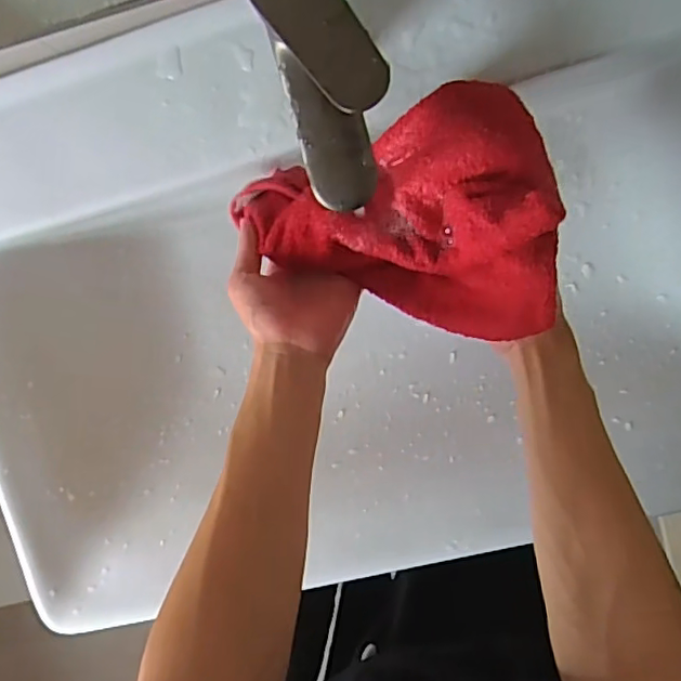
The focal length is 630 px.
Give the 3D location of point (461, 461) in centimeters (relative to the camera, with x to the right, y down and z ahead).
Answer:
(11.2, 11.2, 57.7)

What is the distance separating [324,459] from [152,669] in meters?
0.289

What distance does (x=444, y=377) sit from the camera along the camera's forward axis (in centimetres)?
62.4

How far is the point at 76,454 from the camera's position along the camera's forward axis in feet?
2.031

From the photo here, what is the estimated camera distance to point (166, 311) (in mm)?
669

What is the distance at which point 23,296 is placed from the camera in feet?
1.976

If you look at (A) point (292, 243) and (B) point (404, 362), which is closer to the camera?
(A) point (292, 243)

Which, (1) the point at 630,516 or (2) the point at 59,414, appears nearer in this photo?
(1) the point at 630,516

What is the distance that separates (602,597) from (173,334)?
0.475m

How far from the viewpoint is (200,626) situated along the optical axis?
1.135 feet

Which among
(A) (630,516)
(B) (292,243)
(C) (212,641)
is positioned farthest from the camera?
(B) (292,243)

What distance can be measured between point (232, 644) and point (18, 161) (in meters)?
0.451

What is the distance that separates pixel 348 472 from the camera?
59.4 centimetres

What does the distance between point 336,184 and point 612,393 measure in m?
0.335

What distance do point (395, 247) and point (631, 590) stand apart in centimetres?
27.6

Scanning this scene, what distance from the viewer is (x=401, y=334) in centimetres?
65.2

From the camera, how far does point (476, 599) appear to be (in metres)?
0.586

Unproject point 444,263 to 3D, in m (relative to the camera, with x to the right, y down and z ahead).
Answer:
(0.077, -0.057, 0.467)

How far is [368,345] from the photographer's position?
0.656 metres

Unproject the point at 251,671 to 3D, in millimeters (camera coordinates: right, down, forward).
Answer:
(-48, 179, 339)

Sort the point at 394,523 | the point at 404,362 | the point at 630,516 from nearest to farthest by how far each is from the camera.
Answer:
the point at 630,516 < the point at 394,523 < the point at 404,362

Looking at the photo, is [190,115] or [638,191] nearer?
[190,115]

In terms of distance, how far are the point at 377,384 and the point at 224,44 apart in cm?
34.0
